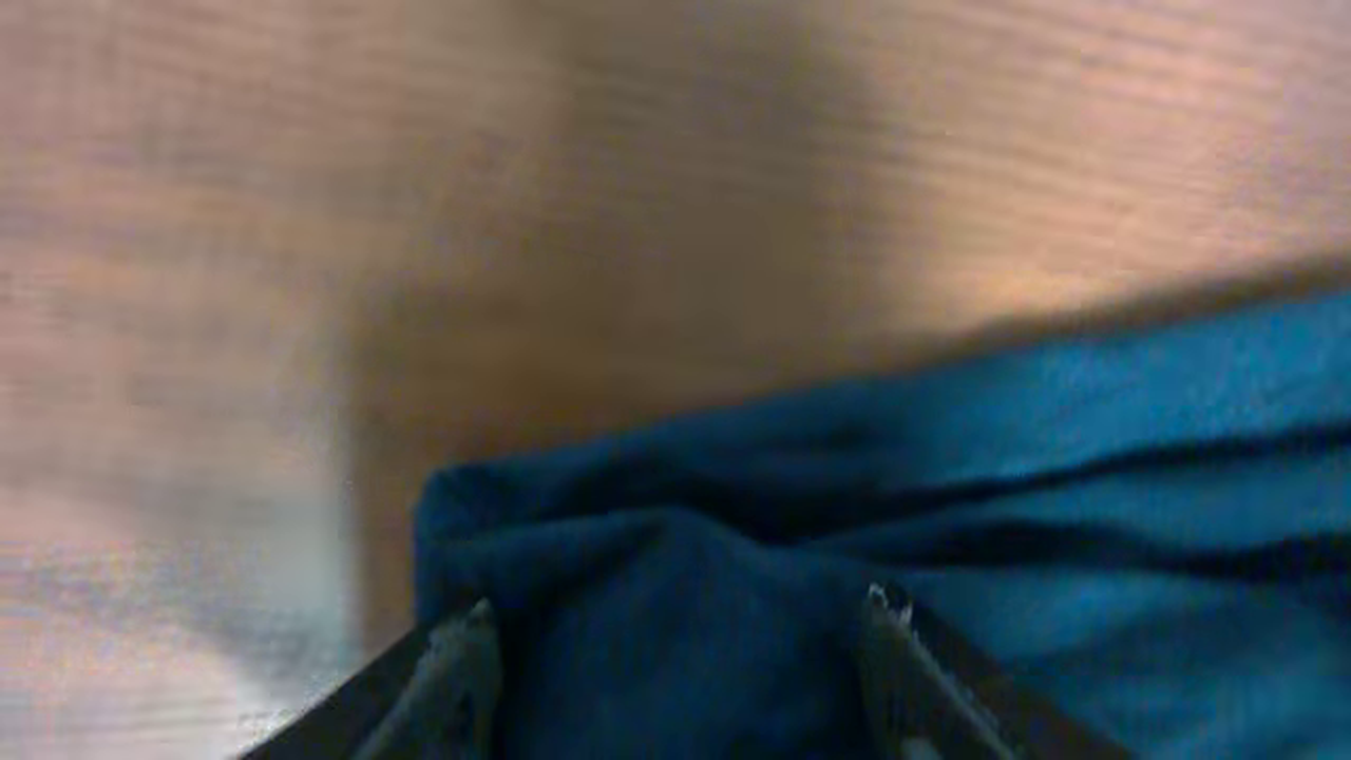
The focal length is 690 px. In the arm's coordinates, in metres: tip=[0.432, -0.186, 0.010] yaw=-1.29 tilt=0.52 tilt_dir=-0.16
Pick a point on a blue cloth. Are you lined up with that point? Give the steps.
Blue cloth: pixel (1014, 486)
Going straight down, the gripper lands at: (659, 603)
Gap right in the image ≈ 0.064 m
Gap up in the image ≈ 0.016 m
Image right, in the arm's axes = (cos(yaw), sin(yaw)) = (cos(-1.29), sin(-1.29)) = (0.277, -0.961)
Image up, in the arm's axes = (-sin(yaw), cos(yaw)) = (0.961, 0.277)
Move = gap right × image right + gap up × image up = 0.064 × (0.277, -0.961) + 0.016 × (0.961, 0.277) = (0.033, -0.057) m
New position = tip + move = (0.432, -0.186) + (0.033, -0.057) = (0.465, -0.243) m
Distance to move = √(0.033² + (-0.057)²) = 0.066 m
Lined up (within 0.02 m)? 0.066 ≥ 0.02, so no
